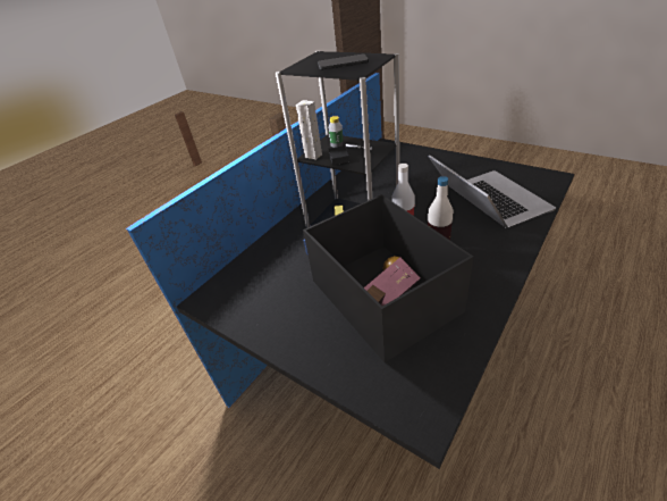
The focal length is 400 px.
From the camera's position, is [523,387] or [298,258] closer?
[298,258]

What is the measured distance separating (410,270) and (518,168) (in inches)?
36.20

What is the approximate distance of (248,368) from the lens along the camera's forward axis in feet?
5.87

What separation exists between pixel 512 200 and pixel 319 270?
849 mm

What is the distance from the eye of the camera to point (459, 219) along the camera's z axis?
1.52 meters

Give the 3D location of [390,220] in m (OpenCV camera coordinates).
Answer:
(0.192, -0.098, 1.327)

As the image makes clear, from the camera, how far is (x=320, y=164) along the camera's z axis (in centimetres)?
135.6

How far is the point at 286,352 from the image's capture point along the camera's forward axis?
1.14 metres

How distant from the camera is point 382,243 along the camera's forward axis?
1.44m

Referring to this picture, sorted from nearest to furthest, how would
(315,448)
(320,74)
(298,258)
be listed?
(320,74) → (298,258) → (315,448)

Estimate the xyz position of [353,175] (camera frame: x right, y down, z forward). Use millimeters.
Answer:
(94, -352, 1871)

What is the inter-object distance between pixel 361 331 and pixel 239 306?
1.394 ft

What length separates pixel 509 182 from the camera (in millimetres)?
1658

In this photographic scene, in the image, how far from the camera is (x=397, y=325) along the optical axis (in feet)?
3.34

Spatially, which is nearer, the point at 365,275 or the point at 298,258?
the point at 365,275

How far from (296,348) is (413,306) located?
0.37m

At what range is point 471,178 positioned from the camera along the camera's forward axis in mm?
1711

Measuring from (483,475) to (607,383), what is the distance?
2.238 feet

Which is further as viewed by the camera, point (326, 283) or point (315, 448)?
point (315, 448)

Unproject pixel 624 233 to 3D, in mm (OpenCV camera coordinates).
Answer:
(1704, -99, 2317)

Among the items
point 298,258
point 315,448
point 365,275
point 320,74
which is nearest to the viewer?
point 320,74

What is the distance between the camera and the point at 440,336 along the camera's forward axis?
1125mm

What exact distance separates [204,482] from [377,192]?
4.432 feet
